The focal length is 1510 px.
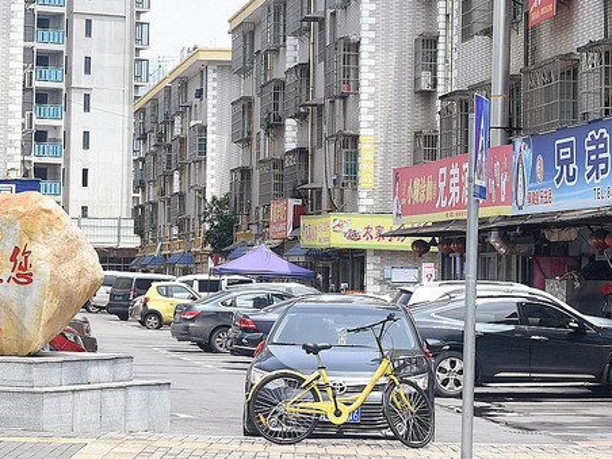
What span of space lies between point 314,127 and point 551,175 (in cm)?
3260

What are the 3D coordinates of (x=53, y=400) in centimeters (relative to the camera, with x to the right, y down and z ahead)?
(-264, 178, 1583)

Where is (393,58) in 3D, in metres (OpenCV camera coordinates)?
(3.31, -6.46, 57.16)

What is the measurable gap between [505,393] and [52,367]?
446 inches

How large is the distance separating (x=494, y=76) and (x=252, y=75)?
43646mm

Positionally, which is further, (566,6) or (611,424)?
(566,6)

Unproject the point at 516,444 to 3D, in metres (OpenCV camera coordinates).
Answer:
(2.30, 2.35, 16.85)

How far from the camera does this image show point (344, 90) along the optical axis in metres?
58.0

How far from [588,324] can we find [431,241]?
60.2ft

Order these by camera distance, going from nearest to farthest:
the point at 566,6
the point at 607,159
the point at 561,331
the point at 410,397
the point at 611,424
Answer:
the point at 410,397, the point at 611,424, the point at 561,331, the point at 607,159, the point at 566,6

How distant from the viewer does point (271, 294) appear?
3883 cm

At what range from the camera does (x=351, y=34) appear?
58.0 m

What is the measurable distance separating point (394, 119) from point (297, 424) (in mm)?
42220

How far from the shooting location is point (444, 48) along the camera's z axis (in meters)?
47.3

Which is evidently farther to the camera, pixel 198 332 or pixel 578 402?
pixel 198 332

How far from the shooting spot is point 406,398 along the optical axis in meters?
15.5

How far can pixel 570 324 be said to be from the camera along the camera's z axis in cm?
2456

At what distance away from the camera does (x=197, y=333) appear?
126 ft

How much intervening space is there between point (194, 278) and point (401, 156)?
383 inches

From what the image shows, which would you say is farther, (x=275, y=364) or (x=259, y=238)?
(x=259, y=238)

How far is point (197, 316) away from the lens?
3840cm

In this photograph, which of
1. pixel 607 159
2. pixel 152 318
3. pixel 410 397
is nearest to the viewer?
pixel 410 397

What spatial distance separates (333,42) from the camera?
59.6m
